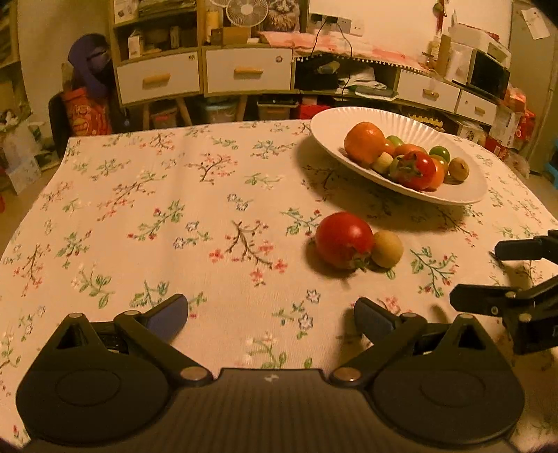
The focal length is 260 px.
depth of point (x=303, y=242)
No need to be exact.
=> It's roughly 8 in from the lens.
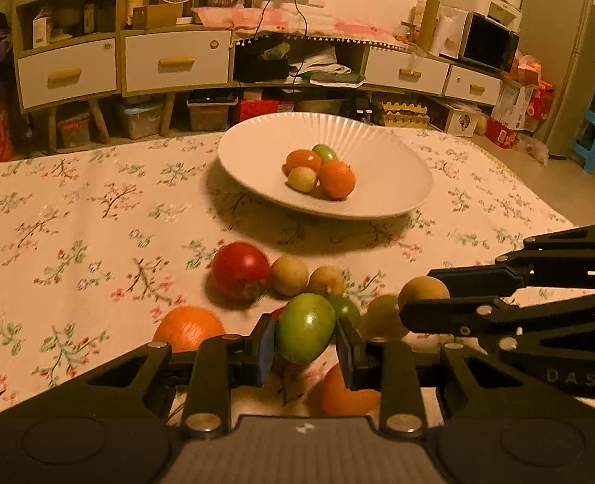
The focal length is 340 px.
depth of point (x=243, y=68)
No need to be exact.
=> It's roughly 43 in from the lens.
